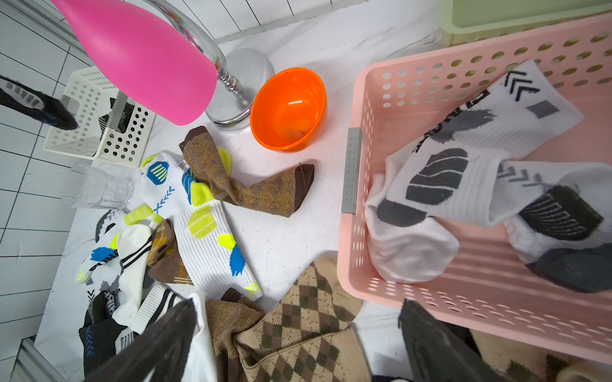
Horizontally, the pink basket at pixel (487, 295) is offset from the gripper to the right.
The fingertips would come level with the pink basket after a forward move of eight centimetres.
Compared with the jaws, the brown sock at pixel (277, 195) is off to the left.
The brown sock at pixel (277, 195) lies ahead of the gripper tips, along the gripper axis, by twenty centimetres.
